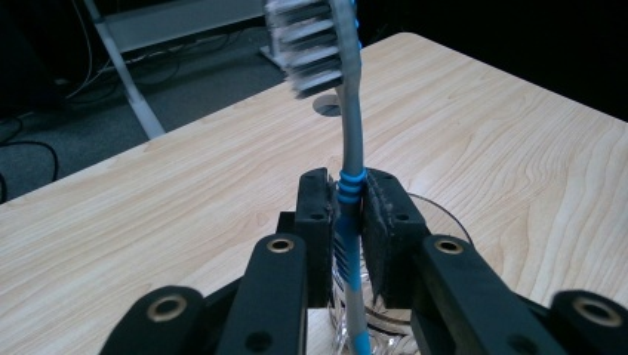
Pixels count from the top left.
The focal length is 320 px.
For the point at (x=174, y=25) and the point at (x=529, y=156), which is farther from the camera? The point at (x=174, y=25).
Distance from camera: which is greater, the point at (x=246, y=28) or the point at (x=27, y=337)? The point at (x=246, y=28).
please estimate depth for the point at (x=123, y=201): About 31.4 centimetres.
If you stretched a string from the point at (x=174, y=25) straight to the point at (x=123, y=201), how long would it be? About 130.8 centimetres.
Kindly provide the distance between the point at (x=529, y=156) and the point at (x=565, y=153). About 4.3 centimetres.
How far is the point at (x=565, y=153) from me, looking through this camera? About 35.5 centimetres.
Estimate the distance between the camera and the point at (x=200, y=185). About 32.8 centimetres.
